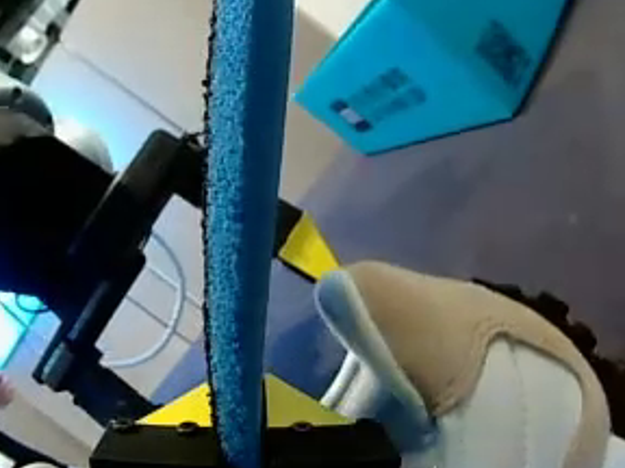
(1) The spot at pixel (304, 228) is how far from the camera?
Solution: Close to 18.1 cm.
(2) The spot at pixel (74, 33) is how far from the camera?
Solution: Close to 163.4 cm.
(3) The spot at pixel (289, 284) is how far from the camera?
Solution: Close to 59.7 cm.
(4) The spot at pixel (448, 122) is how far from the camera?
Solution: Close to 42.1 cm.
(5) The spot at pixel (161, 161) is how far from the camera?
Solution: Close to 18.1 cm.
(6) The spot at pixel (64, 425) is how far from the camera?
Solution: Close to 180.5 cm.
